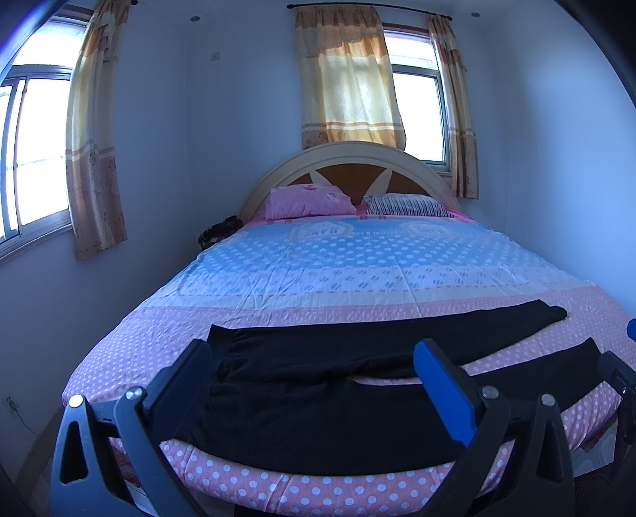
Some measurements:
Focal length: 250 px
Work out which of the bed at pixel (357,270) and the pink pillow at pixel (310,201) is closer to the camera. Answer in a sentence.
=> Pretty sure it's the bed.
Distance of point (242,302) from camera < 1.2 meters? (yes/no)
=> Yes.
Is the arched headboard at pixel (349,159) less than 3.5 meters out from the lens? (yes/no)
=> Yes.
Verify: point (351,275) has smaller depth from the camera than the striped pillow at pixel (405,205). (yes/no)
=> Yes.
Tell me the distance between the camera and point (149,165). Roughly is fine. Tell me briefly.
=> Approximately 1.4 meters.
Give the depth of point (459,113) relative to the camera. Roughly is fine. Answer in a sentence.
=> It's 1.5 meters away.
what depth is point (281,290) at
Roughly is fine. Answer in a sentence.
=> I'd estimate 0.7 meters.
